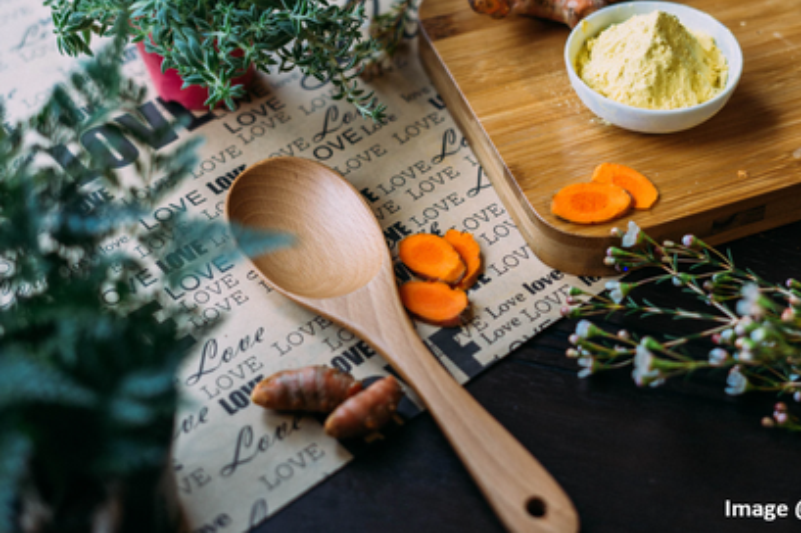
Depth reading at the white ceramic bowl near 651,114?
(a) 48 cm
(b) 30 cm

a

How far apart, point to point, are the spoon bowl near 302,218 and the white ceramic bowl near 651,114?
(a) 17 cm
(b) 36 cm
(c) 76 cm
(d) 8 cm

a

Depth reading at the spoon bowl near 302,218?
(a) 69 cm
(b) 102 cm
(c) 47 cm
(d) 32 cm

c

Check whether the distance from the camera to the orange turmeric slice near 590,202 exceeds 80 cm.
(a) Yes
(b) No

b

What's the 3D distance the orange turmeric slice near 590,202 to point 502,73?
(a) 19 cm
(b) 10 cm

b

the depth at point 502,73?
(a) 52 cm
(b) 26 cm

a

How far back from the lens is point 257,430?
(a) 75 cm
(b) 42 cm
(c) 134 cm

b

